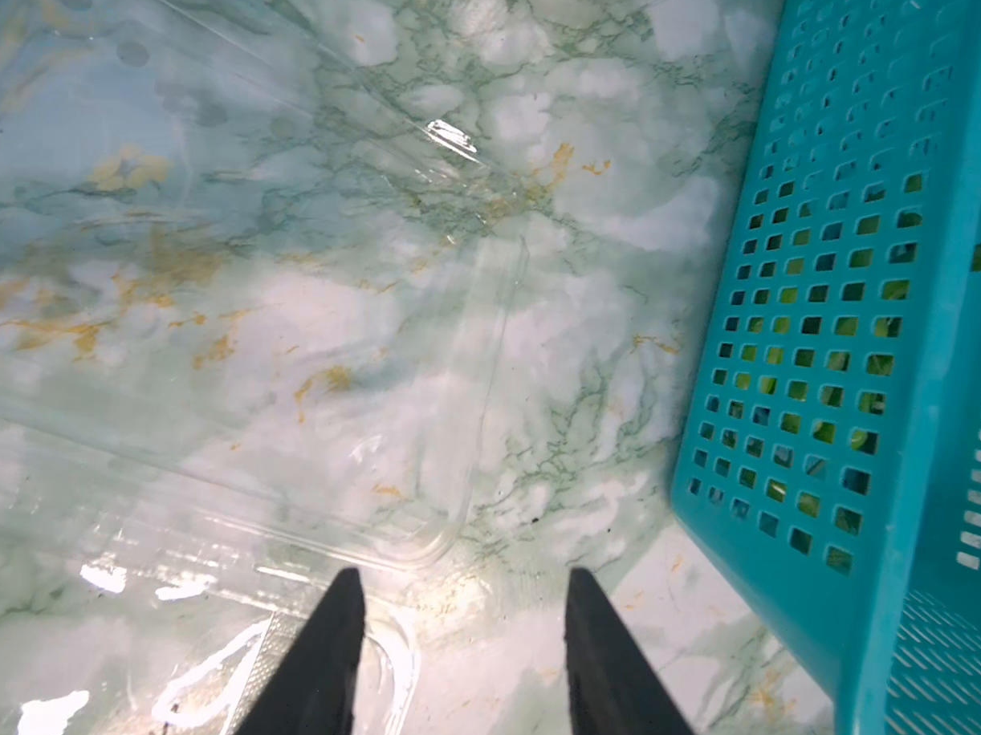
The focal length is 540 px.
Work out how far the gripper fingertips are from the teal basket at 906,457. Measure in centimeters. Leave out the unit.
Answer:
12.1
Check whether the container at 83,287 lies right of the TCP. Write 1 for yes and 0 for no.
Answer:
0
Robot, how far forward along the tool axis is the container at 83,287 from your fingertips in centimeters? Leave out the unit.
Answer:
7.6
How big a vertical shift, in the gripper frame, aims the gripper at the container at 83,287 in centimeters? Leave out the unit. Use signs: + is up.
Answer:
2.0
